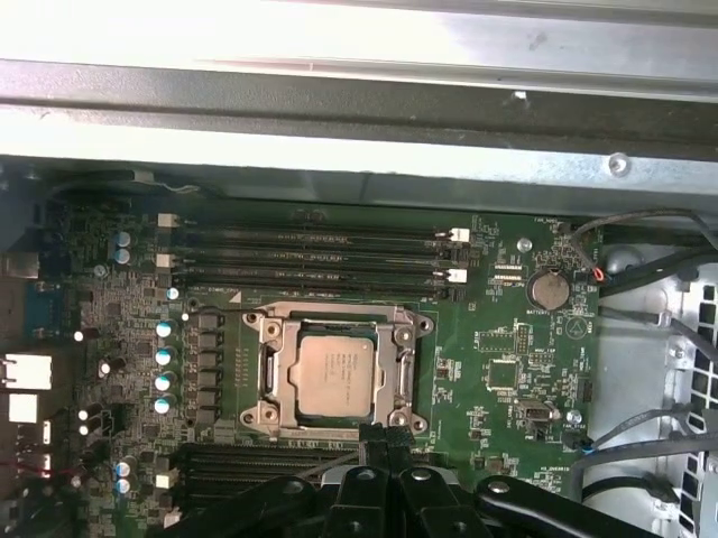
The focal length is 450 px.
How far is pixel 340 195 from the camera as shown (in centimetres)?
21.9

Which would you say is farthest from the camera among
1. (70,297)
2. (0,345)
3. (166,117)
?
(70,297)

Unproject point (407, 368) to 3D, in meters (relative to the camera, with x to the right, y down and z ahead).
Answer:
(0.027, 0.051, 0.242)

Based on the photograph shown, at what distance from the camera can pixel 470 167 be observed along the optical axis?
9.4 centimetres

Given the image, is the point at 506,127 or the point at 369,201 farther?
the point at 369,201

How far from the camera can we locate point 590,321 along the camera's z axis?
250mm

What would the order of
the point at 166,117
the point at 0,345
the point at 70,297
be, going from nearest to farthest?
the point at 166,117
the point at 0,345
the point at 70,297

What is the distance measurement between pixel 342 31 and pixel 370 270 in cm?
14.3

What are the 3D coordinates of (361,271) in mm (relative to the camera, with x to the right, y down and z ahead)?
(2, -1, 244)

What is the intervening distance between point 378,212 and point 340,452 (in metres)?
0.14

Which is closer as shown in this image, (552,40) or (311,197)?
(311,197)

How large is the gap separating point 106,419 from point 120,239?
0.321 ft

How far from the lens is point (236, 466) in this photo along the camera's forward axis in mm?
247

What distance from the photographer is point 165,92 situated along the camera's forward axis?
9.0cm

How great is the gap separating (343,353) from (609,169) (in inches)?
6.71

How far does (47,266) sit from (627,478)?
344 millimetres

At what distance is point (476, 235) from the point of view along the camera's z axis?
0.25 meters

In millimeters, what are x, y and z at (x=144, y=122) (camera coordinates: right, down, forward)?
(-44, -31, 91)

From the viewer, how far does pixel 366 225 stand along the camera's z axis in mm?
243

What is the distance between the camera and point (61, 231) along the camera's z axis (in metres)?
0.24

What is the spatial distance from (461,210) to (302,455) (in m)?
0.16

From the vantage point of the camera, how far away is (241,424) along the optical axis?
0.25 m

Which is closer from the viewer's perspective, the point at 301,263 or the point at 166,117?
the point at 166,117
